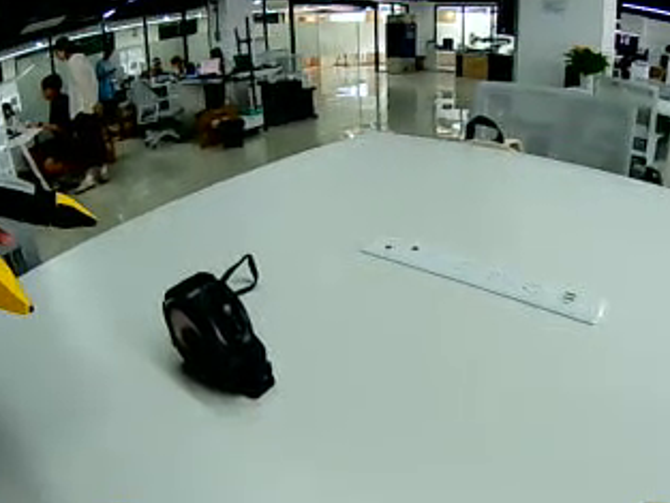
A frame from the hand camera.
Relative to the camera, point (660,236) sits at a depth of 0.56 m.
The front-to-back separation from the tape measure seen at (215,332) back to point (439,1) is 4.97 m.
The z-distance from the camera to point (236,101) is 4.99 m.
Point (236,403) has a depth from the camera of 0.34 m.
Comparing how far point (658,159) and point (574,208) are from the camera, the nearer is point (574,208).
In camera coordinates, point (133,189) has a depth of 3.52 m.
